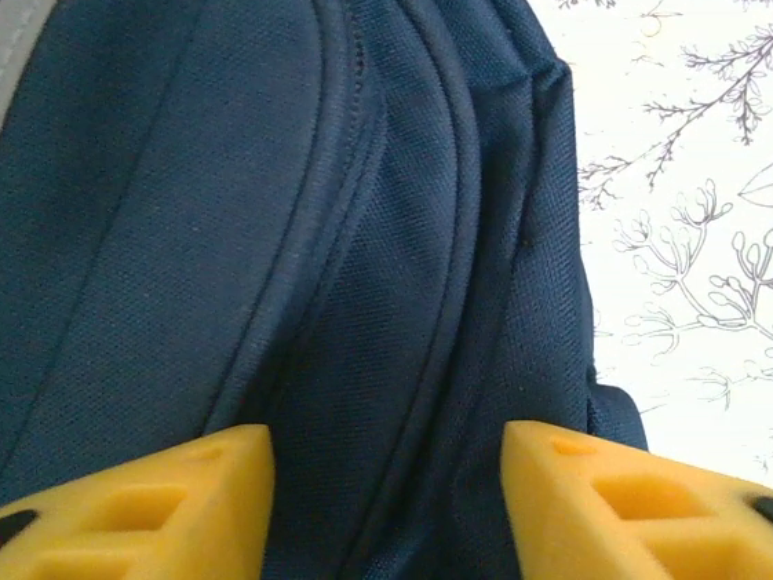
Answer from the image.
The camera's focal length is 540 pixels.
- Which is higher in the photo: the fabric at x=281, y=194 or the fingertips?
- In the photo, the fabric at x=281, y=194 appears higher than the fingertips.
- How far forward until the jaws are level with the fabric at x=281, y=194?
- In the gripper's forward direction, the gap from the tips to the fabric at x=281, y=194 measures 1.9 cm.
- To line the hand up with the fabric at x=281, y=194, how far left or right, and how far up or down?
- Lining the jaws up with the fabric at x=281, y=194 requires a translation of 1.9 cm left and 4.0 cm up.
